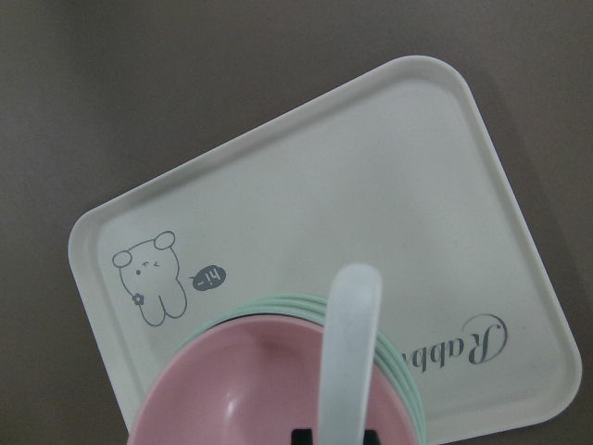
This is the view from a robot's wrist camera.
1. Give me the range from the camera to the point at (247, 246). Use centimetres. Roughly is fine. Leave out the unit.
30
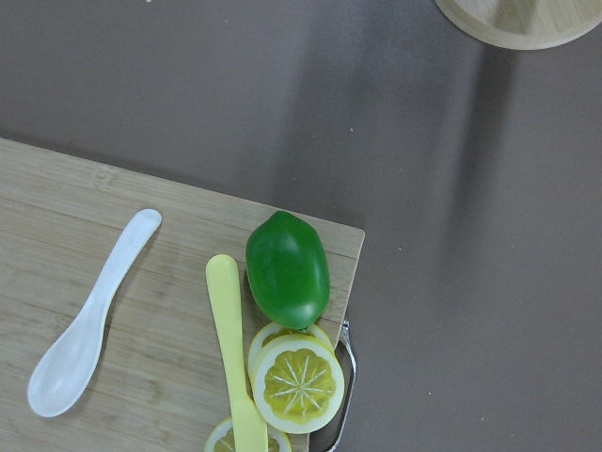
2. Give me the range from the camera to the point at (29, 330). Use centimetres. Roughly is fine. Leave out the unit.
29
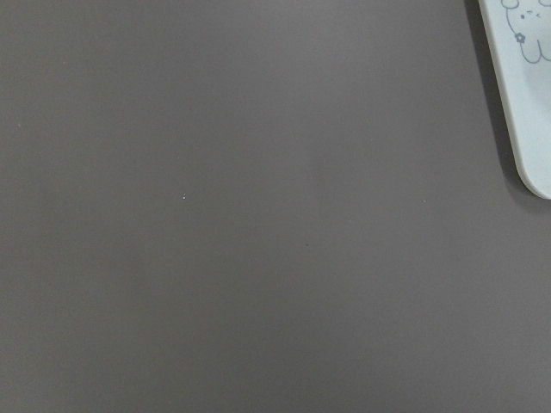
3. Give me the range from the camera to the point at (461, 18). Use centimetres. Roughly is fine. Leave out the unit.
34
